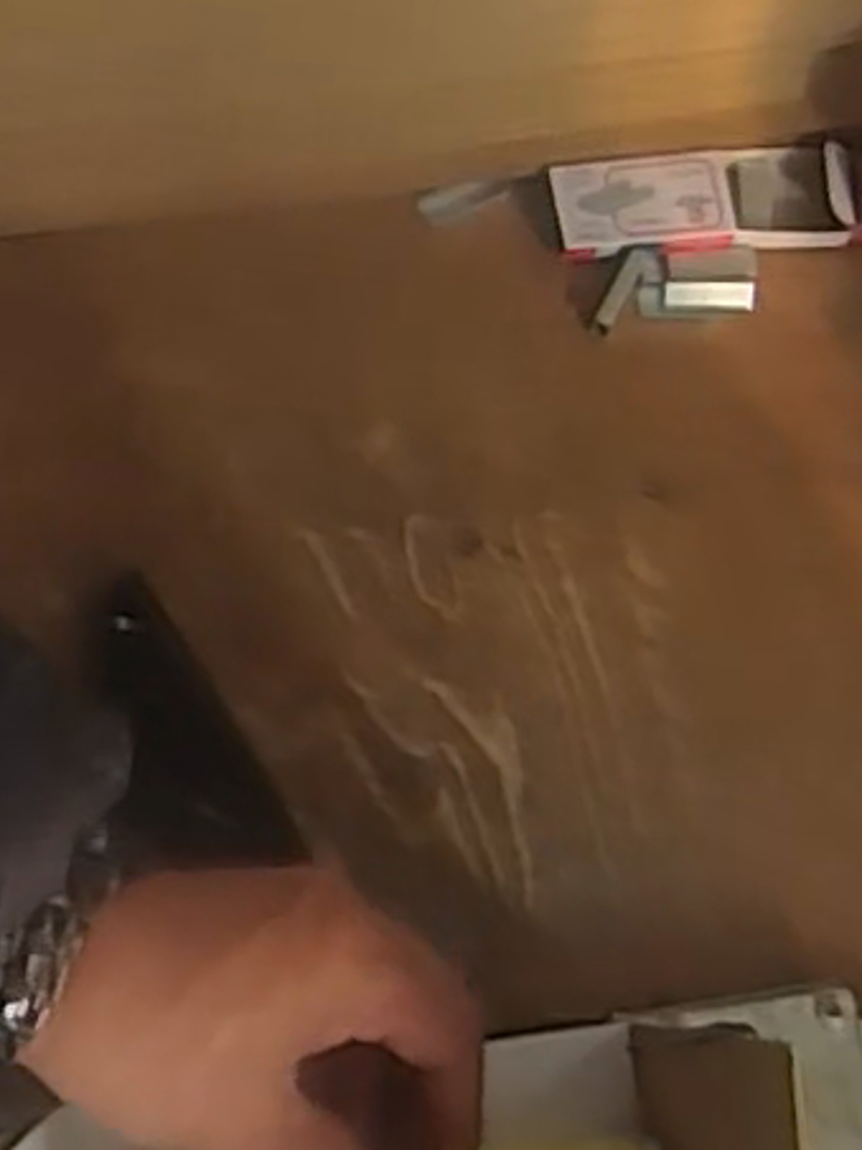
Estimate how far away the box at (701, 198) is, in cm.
61.2
